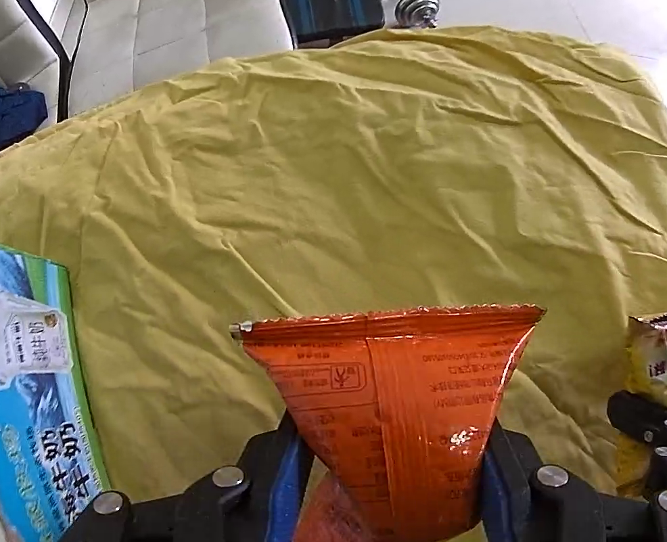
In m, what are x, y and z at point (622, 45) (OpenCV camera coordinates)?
(1.040, -0.874, 1.117)

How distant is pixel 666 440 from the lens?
138 mm

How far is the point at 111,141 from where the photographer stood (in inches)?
9.32

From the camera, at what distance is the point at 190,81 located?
252 mm

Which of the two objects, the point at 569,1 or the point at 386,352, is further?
the point at 569,1

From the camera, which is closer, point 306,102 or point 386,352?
point 386,352

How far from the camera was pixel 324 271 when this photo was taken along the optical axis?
9.16 inches

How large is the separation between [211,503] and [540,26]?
5.040ft

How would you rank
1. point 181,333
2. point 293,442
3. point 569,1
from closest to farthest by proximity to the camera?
1. point 293,442
2. point 181,333
3. point 569,1

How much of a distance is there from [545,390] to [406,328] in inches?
6.58

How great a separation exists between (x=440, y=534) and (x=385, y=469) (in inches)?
0.89

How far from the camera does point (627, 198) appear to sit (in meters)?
0.230

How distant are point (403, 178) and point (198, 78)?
0.508ft

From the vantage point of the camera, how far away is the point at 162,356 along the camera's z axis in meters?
0.224

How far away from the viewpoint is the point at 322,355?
0.312 feet

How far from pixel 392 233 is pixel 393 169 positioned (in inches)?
1.53

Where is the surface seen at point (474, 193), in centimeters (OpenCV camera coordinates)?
(8.2, -4.7, 23.4)

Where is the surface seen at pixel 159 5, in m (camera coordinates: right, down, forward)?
(-0.354, -0.515, 0.643)

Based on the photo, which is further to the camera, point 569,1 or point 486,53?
point 569,1

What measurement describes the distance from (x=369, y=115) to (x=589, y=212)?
0.153 metres

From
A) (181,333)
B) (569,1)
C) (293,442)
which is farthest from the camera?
(569,1)

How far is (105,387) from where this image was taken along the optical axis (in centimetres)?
21.8

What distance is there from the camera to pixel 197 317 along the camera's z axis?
0.228 m
